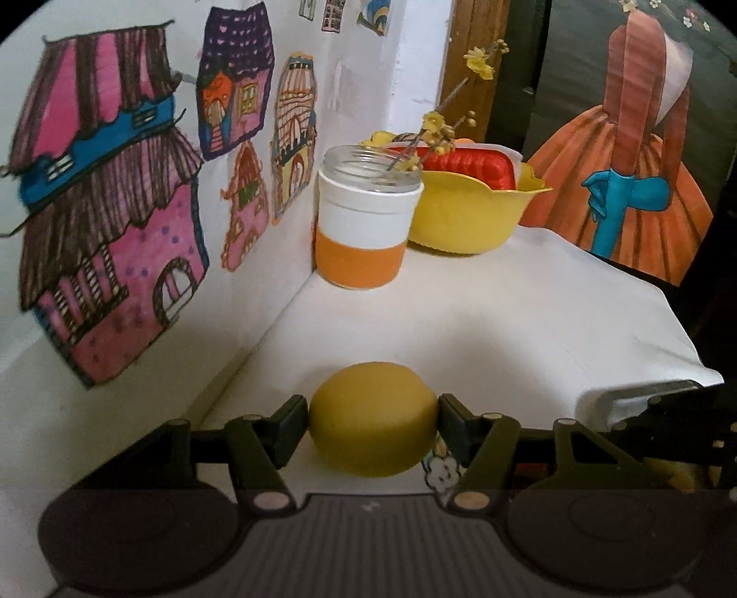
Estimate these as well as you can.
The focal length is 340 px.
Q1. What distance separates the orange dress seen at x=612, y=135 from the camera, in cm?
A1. Roughly 52.2 centimeters from the viewpoint.

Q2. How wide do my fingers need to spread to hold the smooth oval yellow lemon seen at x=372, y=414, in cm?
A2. About 5.7 centimeters, judging by the image.

